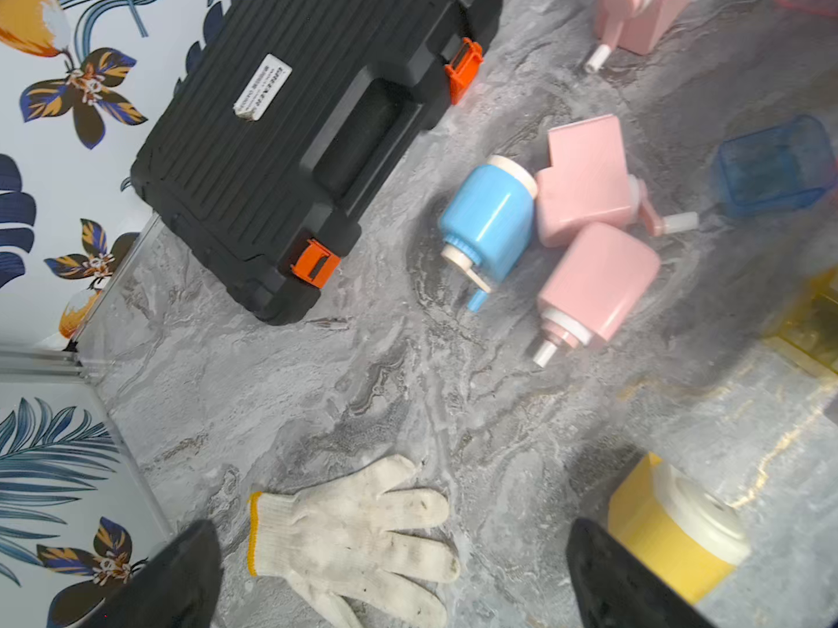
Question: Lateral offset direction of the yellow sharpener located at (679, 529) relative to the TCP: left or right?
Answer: Right.

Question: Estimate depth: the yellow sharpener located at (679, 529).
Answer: 215mm.

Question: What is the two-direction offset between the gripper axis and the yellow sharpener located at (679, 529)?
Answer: Right 157mm and down 104mm.

